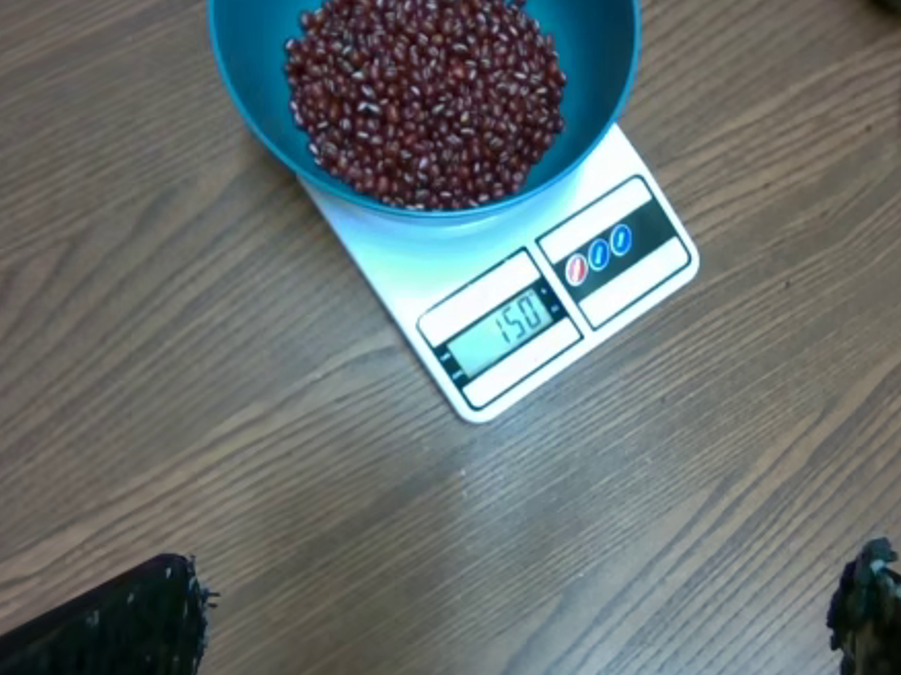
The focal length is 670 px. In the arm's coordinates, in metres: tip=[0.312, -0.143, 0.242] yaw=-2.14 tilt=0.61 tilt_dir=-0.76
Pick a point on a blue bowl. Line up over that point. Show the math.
Blue bowl: pixel (249, 17)
Going straight down, the gripper lands at: (461, 491)
Error right in the image ≈ -0.094 m
Error up in the image ≈ 0.193 m
Image right, in the arm's axes = (cos(yaw), sin(yaw)) = (cos(-2.14), sin(-2.14)) = (-0.539, -0.842)
Image up, in the arm's axes = (-sin(yaw), cos(yaw)) = (0.842, -0.539)
Move = error right × image right + error up × image up = -0.094 × (-0.539, -0.842) + 0.193 × (0.842, -0.539) = (0.213, -0.025) m
Goal = tip + move = (0.312, -0.143) + (0.213, -0.025) = (0.525, -0.168) m
Length of the move = √(0.213² + (-0.025)²) = 0.214 m
Lined up before the move (within 0.02 m)? 0.214 ≥ 0.02, so no
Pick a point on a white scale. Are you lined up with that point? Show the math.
White scale: pixel (511, 287)
Going straight down, the gripper lands at: (461, 491)
Error right in the image ≈ 0.021 m
Error up in the image ≈ 0.101 m
Image right, in the arm's axes = (cos(yaw), sin(yaw)) = (cos(-2.14), sin(-2.14)) = (-0.539, -0.842)
Image up, in the arm's axes = (-sin(yaw), cos(yaw)) = (0.842, -0.539)
Move = error right × image right + error up × image up = 0.021 × (-0.539, -0.842) + 0.101 × (0.842, -0.539) = (0.074, -0.072) m
Goal = tip + move = (0.312, -0.143) + (0.074, -0.072) = (0.386, -0.215) m
Length of the move = √(0.074² + (-0.072)²) = 0.103 m
Lined up (within 0.02 m)? 0.103 ≥ 0.02, so no
